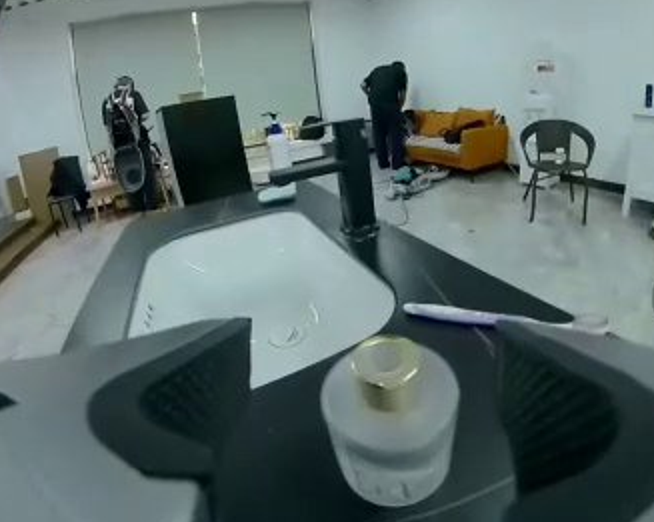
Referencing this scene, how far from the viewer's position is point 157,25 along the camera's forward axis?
9.969 feet

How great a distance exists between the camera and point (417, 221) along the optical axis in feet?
7.172

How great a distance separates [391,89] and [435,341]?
3282mm

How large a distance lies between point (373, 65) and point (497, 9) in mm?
2382

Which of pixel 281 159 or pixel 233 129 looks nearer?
pixel 281 159

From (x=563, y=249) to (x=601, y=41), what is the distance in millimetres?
1826

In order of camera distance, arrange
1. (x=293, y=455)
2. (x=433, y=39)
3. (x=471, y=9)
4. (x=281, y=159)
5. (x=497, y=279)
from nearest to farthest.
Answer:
(x=293, y=455), (x=497, y=279), (x=281, y=159), (x=471, y=9), (x=433, y=39)

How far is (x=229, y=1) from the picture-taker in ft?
10.142

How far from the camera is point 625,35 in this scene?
1205mm

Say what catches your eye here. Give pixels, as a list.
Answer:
- bottle [391,425]

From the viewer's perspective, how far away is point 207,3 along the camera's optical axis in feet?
9.961

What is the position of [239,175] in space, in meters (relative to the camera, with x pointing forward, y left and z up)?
(1.441, 0.445, 0.411)

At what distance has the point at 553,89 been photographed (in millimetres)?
1821

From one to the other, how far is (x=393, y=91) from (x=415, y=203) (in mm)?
1403

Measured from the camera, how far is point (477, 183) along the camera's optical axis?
263.3 cm

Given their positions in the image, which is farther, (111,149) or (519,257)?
(111,149)

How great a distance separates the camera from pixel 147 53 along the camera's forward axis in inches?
125.20

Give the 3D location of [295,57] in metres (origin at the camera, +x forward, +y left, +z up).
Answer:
(3.857, 0.562, 3.019)
